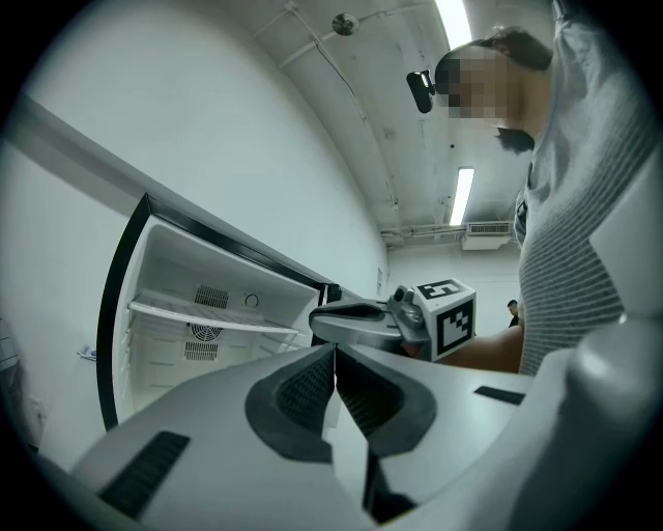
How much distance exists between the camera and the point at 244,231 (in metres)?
0.798

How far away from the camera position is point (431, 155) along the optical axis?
175.3cm

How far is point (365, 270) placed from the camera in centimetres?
244.8

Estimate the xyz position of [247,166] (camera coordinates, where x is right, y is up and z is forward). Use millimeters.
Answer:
(-510, 602, 780)

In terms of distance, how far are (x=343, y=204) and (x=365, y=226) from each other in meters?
0.804

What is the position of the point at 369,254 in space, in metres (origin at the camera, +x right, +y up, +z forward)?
(0.638, 0.204, 2.637)

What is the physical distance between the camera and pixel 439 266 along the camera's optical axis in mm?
3219

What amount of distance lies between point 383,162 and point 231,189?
179.0 centimetres

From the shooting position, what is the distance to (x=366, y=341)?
155 mm

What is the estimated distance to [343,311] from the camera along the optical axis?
20.7cm

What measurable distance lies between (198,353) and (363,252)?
2.292m

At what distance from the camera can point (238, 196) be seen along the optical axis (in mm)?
754

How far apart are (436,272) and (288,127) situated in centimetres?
375.9

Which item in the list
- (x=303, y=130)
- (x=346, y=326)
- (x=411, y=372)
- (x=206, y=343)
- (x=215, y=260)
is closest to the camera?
(x=411, y=372)

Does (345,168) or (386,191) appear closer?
(345,168)

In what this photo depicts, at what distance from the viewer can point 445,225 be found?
270.8 cm

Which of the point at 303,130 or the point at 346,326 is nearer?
the point at 346,326
